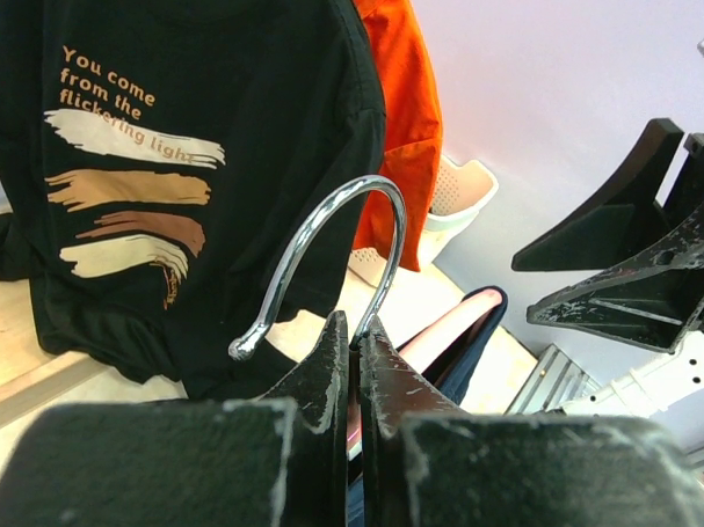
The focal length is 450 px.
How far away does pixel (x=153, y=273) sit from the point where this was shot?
0.559 meters.
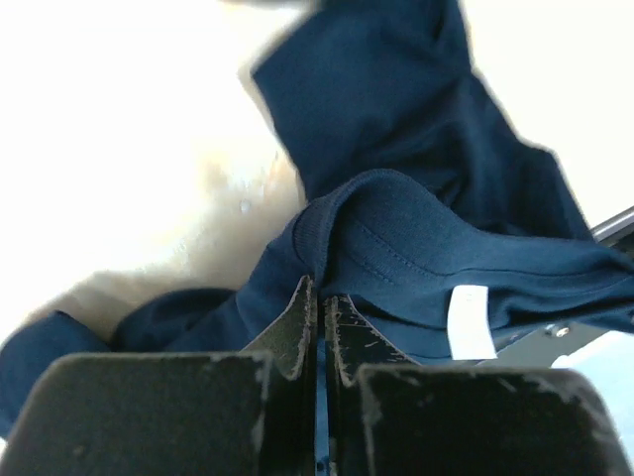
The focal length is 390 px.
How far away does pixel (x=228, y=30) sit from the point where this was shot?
0.246 meters.
